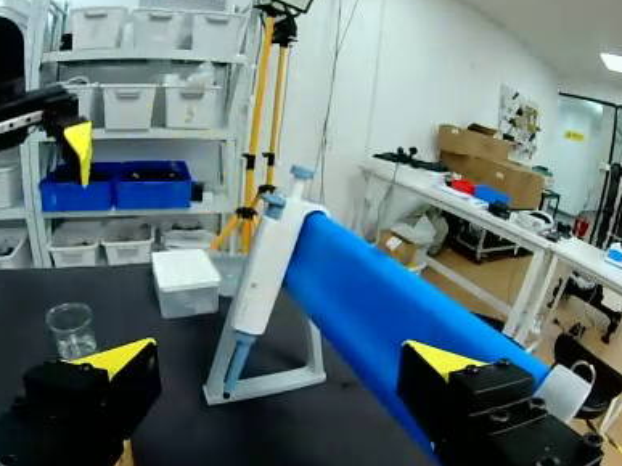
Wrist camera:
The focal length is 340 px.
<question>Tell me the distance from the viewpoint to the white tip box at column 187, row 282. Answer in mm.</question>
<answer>533 millimetres.</answer>
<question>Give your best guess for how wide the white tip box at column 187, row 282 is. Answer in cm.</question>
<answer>11.0 centimetres.</answer>
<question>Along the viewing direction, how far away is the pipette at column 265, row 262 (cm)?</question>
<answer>26.5 centimetres.</answer>
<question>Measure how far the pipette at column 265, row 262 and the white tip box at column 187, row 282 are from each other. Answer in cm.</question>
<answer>30.9 centimetres.</answer>
